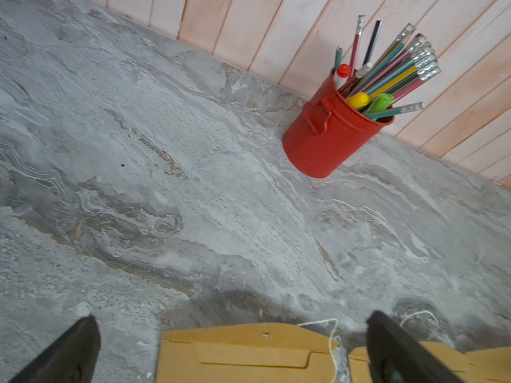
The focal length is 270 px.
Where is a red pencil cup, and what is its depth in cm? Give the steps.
Location: (329, 130)
Endpoints: (300, 170), (352, 108)
Size in pixels = √((352 - 300)² + (170 - 108)²) = 81 px
True size ≈ 10.9 cm
Distance from the camera = focal length × true size / size in pixels = 270 × 10.9 / 81 = 36.3 cm
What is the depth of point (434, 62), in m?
0.296
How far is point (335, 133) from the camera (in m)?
0.336
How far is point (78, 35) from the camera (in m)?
0.362
